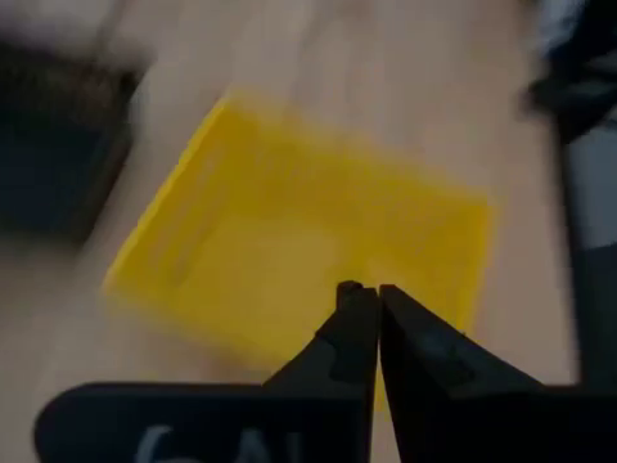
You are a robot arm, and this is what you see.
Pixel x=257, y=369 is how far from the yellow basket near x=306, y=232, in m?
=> The direct distance between the yellow basket near x=306, y=232 and pixel x=257, y=369 works out to 0.085 m.
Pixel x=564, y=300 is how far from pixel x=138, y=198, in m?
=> The direct distance between pixel x=138, y=198 and pixel x=564, y=300 works out to 0.275 m.
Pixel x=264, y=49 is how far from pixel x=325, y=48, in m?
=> The direct distance between pixel x=325, y=48 and pixel x=264, y=49 works out to 0.048 m.
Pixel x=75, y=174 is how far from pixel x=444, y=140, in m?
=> The direct distance between pixel x=444, y=140 and pixel x=75, y=174 works out to 0.240 m.
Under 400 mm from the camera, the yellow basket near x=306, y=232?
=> Yes.
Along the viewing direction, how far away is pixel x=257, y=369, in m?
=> Seen from the camera, pixel x=257, y=369 lies at a depth of 0.221 m.
